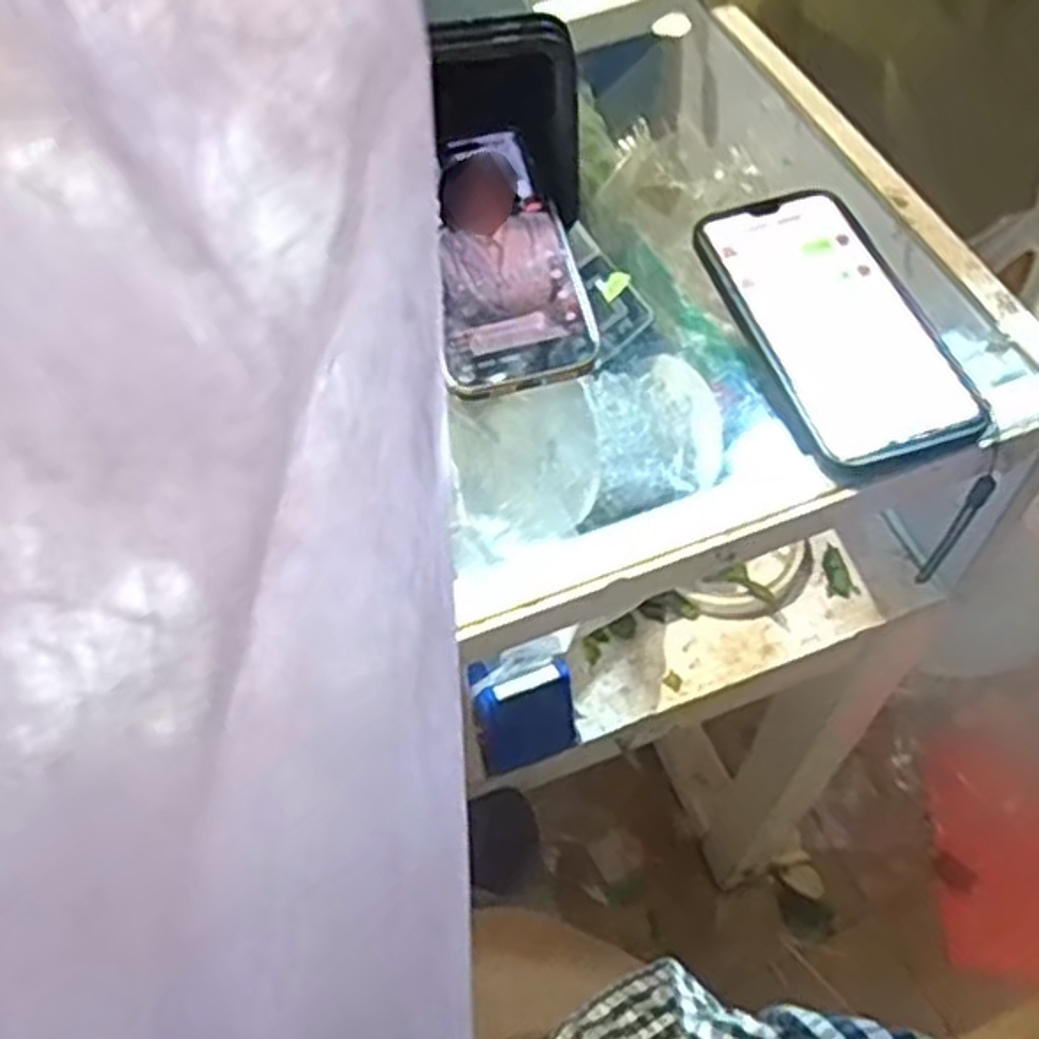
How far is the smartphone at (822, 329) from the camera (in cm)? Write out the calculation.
Opposite edges: (765, 198), (914, 455)
True size across the line of sight ≈ 13.5 cm
Apparent size = √((914 - 765)² + (455 - 198)²) = 297 px
Focal length ≈ 1010 px
Depth = focal length · true size / apparent size = 1010 · 13.5 / 297 = 45.9 cm
